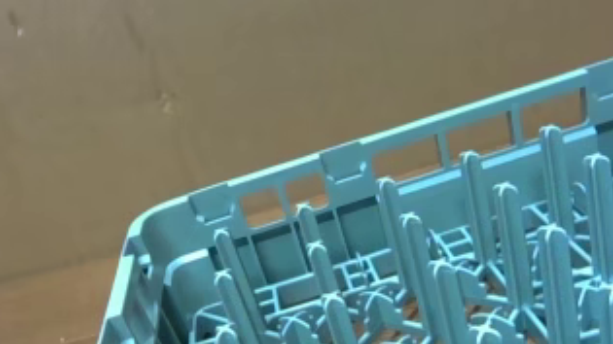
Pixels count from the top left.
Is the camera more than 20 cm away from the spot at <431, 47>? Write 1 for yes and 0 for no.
1

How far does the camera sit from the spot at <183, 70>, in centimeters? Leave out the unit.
58.0

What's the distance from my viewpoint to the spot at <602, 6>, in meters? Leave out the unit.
0.569

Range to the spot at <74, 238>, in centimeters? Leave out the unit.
64.2

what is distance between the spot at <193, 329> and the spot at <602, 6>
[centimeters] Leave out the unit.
44.1

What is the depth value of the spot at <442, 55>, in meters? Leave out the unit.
0.581

